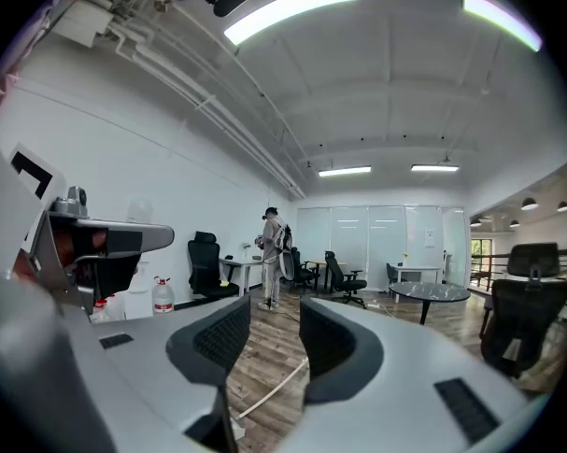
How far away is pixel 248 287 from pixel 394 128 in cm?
470.1

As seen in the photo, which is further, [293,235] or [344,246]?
[293,235]

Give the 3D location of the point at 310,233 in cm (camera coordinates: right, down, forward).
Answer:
(83.0, 22.9, 426.2)

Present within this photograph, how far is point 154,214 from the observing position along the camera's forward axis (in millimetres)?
1254

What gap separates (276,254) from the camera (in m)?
2.12

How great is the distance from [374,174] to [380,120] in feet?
5.67

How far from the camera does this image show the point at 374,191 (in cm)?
364.7

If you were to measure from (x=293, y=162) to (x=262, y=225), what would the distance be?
180.4cm

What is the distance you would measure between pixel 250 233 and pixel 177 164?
1.83m

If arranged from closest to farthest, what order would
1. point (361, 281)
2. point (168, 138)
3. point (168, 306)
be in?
1. point (168, 306)
2. point (168, 138)
3. point (361, 281)

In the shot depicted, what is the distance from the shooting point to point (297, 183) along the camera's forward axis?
4629 millimetres

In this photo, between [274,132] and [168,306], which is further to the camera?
[274,132]

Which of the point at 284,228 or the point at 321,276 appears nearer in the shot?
the point at 284,228

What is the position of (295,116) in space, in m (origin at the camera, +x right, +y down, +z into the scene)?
(0.273, -2.316, 2.522)

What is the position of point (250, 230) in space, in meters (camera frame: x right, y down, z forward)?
(-0.679, 0.078, 2.869)

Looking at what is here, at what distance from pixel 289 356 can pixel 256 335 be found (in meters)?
0.45

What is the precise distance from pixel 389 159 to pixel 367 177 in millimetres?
820

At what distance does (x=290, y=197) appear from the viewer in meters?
4.71

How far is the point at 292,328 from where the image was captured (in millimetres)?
1510

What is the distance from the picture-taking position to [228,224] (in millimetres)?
2330

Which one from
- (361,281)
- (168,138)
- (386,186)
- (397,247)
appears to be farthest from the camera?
(386,186)

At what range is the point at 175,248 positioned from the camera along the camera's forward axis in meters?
1.49

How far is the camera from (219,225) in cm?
216.0
